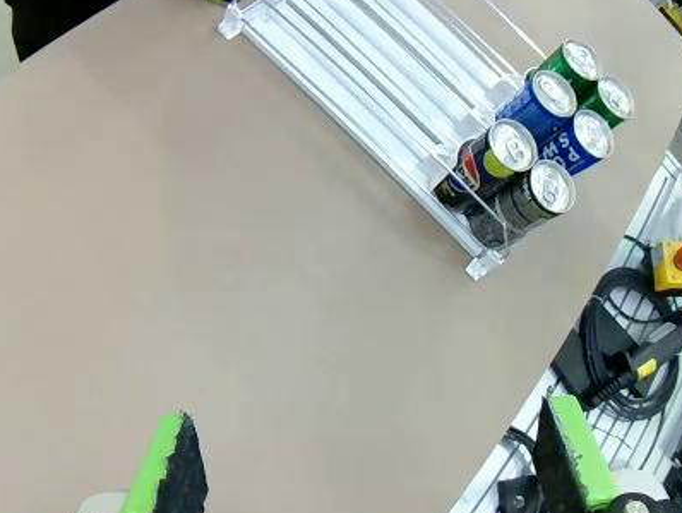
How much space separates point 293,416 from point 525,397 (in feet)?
0.81

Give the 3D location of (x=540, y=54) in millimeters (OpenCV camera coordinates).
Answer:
(271, -271, 779)

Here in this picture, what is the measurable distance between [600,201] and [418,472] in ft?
1.36

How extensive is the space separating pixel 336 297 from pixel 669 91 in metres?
0.68

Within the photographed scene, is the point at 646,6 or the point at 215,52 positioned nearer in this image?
the point at 215,52

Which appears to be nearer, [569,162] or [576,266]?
[569,162]

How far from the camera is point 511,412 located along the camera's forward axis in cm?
60.6

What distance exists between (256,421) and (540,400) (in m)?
0.44

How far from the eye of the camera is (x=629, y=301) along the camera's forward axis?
899 millimetres

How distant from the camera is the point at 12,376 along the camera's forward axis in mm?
456

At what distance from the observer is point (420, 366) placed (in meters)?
0.58

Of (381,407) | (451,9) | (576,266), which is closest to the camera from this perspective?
(381,407)

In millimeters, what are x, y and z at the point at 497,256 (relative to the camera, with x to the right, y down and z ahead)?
(161, 0, 625)

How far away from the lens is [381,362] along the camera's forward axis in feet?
1.88

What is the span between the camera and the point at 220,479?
0.49 metres

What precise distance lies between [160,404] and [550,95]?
0.45 meters

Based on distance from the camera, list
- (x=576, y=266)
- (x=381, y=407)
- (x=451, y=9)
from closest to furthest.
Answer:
(x=381, y=407), (x=576, y=266), (x=451, y=9)

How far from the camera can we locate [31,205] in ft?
1.64

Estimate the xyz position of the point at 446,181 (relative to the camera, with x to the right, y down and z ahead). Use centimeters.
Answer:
(10.6, -7.5, 61.2)

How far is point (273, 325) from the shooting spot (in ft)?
1.80

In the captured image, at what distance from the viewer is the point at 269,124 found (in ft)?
1.99

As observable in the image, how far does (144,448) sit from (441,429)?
0.27 m
